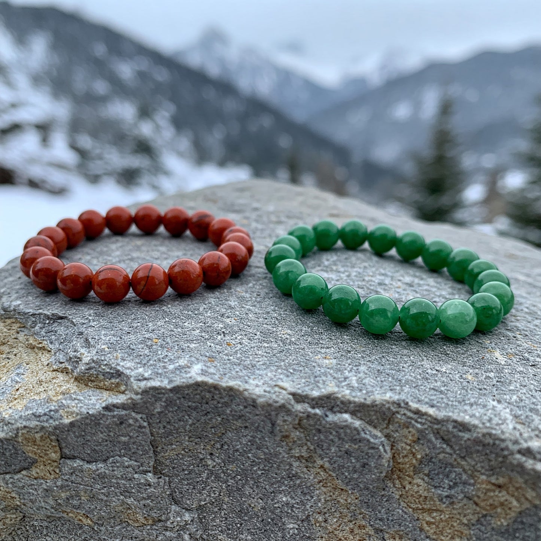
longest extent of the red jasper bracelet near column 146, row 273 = 2.7 inches
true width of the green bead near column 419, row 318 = 0.4 inches
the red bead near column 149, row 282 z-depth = 7.0 inches
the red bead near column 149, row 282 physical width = 0.4 inches
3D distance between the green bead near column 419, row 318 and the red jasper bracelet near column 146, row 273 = 2.8 inches
